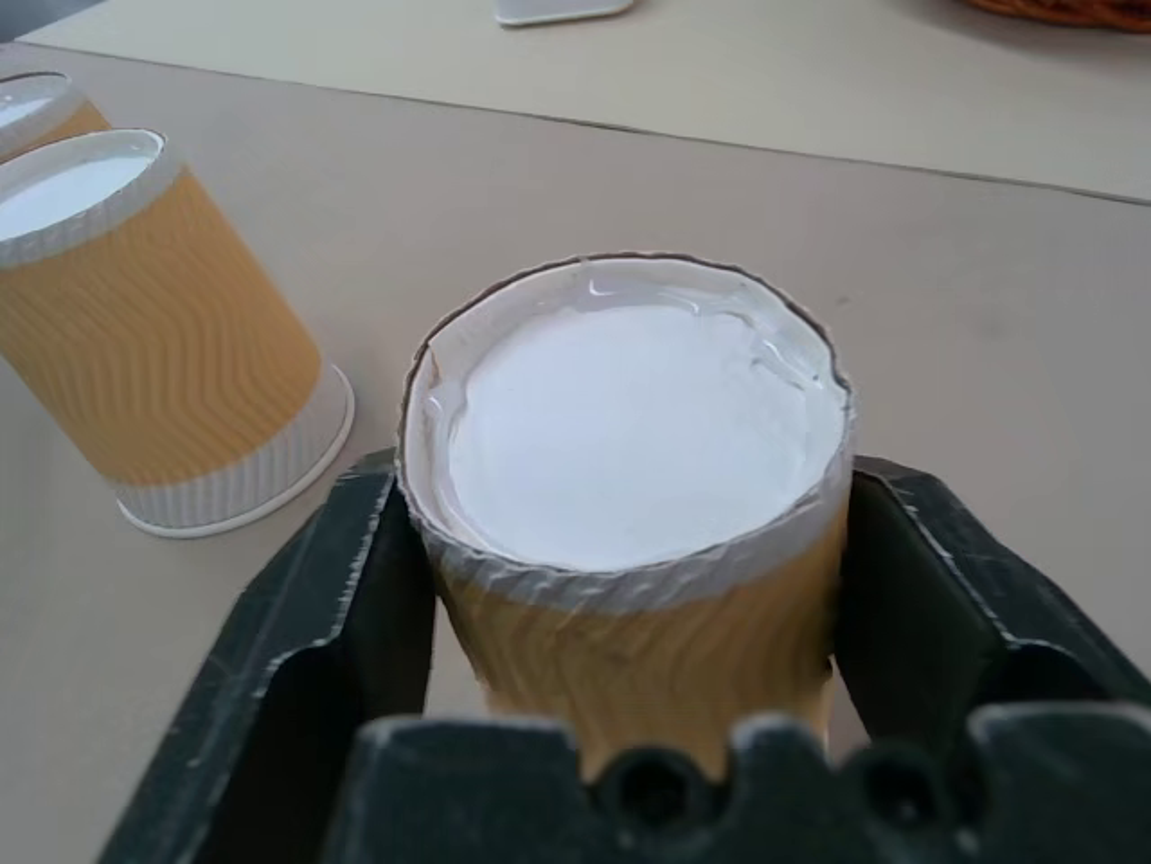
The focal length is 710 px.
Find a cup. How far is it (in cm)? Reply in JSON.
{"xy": [630, 440], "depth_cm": 8.2}
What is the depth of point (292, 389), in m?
0.195
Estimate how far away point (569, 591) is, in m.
0.067
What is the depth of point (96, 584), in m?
0.178
